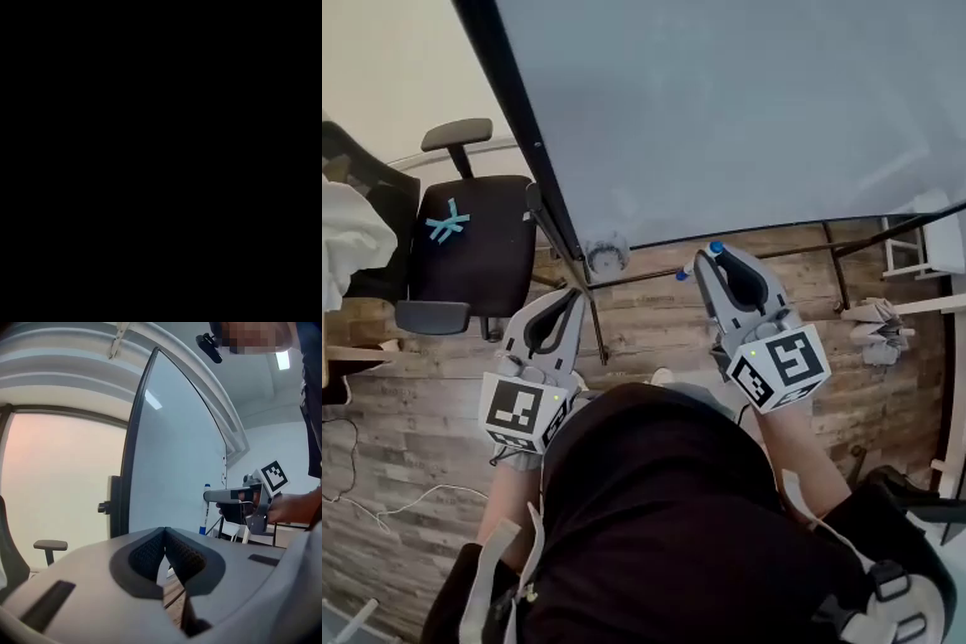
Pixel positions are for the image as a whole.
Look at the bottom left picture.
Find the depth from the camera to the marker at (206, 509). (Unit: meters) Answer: approximately 0.217 meters
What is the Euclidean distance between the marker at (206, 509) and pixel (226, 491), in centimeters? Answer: approximately 6.4 centimeters
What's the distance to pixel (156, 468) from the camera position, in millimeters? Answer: approximately 228 millimeters
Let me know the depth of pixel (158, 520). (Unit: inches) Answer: approximately 9.4 inches
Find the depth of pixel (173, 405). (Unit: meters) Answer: approximately 0.265 meters
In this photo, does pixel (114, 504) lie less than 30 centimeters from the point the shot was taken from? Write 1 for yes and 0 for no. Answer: 1
